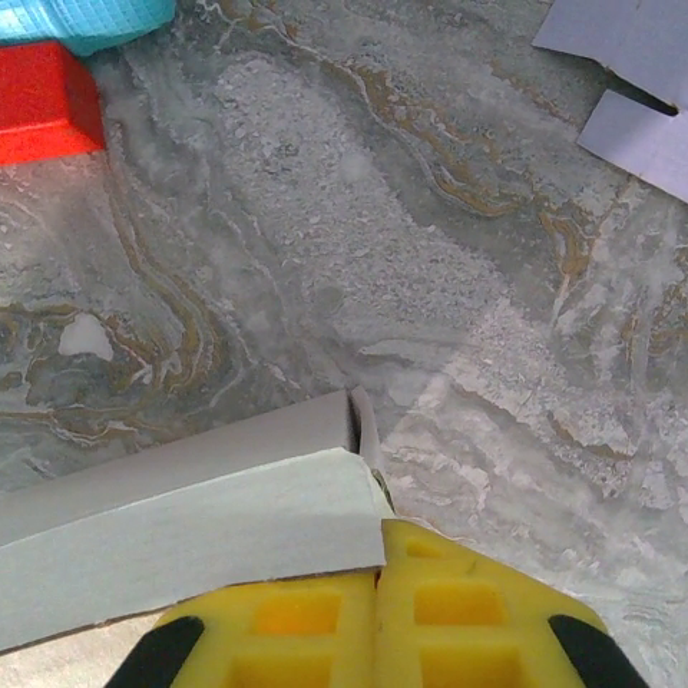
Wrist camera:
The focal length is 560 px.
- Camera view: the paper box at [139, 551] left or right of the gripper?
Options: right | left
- left
